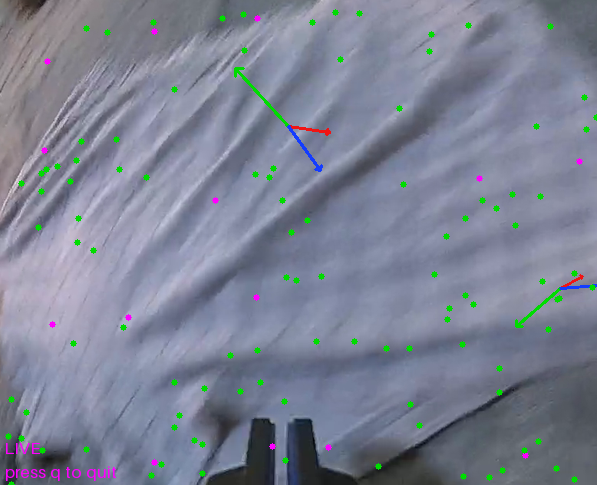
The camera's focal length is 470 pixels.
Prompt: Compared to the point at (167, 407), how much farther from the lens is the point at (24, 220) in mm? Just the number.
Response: 164

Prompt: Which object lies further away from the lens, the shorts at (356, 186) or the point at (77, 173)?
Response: point at (77, 173)

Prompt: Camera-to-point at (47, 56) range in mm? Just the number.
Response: 567

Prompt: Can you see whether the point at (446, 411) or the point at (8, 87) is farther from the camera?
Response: point at (8, 87)

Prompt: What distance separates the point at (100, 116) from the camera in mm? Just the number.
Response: 360

